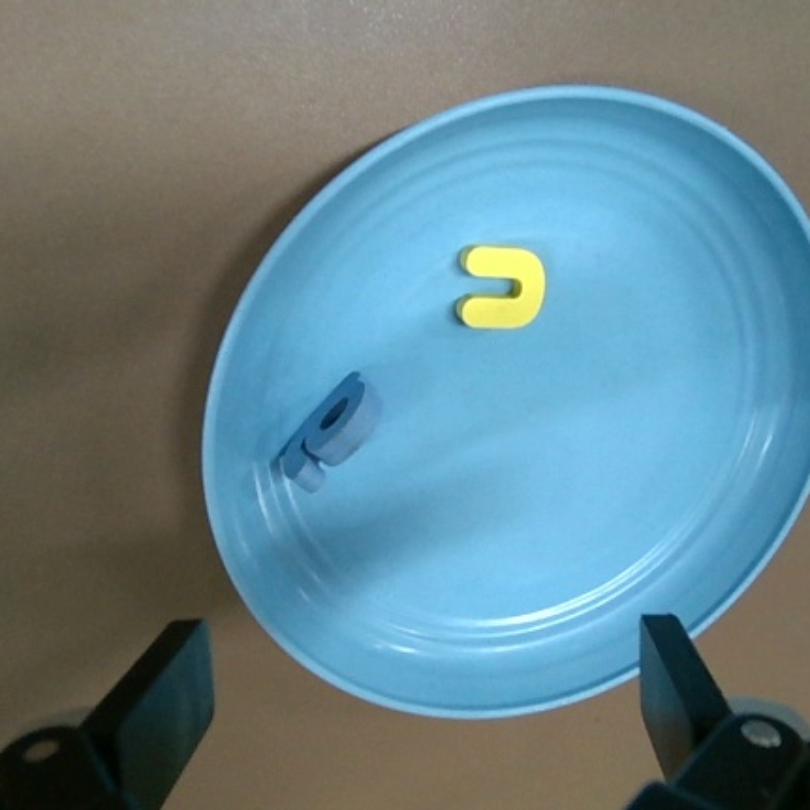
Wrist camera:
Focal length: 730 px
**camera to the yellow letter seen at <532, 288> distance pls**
I'd say 0.21m.

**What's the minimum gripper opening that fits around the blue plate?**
Just about 0.19m.

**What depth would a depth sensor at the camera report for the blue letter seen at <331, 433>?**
About 0.19m.

